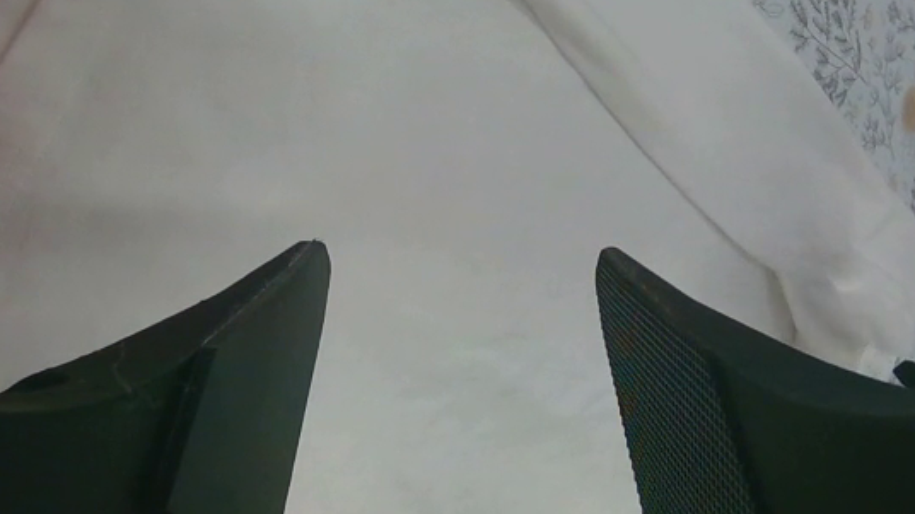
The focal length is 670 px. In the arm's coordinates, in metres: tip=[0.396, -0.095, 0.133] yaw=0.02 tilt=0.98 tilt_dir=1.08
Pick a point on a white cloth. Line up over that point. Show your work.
White cloth: pixel (280, 28)
Where the gripper would land: (271, 210)
Gap right in the image ≈ 0.003 m
Gap up in the image ≈ 0.065 m
Image right, in the arm's axes = (cos(yaw), sin(yaw)) = (cos(0.02), sin(0.02)) = (1.000, 0.020)
Image up, in the arm's axes = (-sin(yaw), cos(yaw)) = (-0.020, 1.000)
Move = gap right × image right + gap up × image up = 0.003 × (1.000, 0.020) + 0.065 × (-0.020, 1.000) = (0.002, 0.065) m
Target = tip + move = (0.396, -0.095) + (0.002, 0.065) = (0.398, -0.030) m
Length of the move = √(0.002² + 0.065²) = 0.065 m
Lined up already (within 0.02 m)? 0.065 ≥ 0.02, so no
